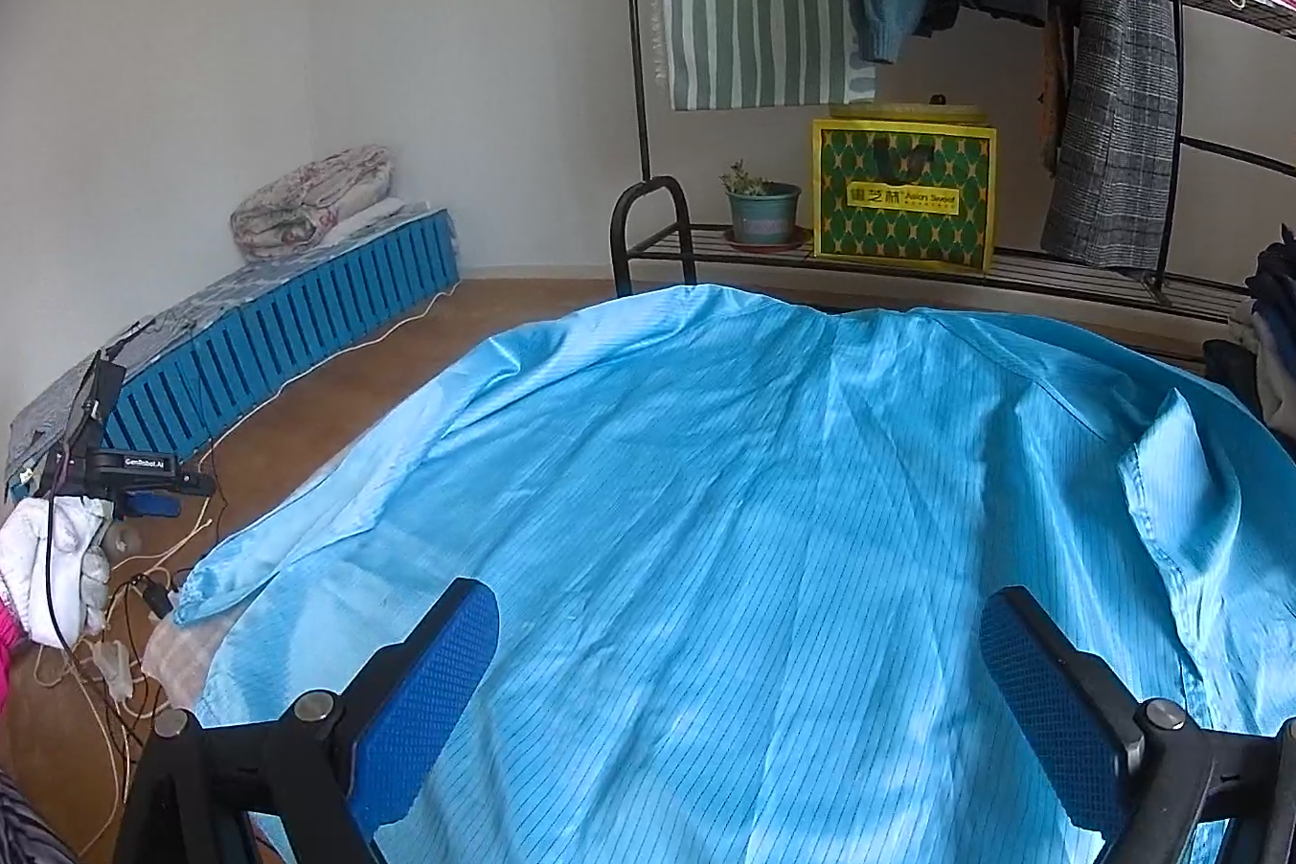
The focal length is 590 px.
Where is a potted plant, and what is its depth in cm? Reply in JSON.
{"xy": [760, 203], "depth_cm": 110.8}
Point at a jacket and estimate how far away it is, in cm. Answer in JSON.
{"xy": [1122, 116], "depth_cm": 66.7}
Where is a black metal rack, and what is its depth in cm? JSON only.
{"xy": [1164, 284], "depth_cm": 97.2}
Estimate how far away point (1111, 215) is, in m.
0.753
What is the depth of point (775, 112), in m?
1.298
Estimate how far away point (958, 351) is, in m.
0.521
